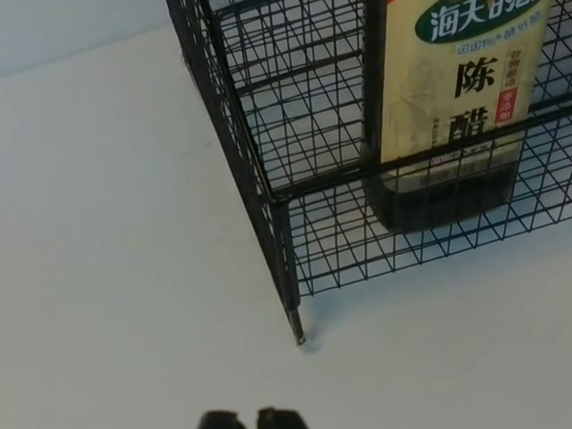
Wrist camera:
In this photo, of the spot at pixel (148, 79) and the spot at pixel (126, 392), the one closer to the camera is the spot at pixel (126, 392).
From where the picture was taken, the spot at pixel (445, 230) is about 0.443 m away.
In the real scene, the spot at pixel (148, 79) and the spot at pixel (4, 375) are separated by 0.226 m, point to point.
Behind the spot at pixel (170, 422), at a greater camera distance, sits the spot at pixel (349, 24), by 0.169 m.
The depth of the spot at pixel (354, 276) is 0.428 m.
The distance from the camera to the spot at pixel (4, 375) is 0.406 m.
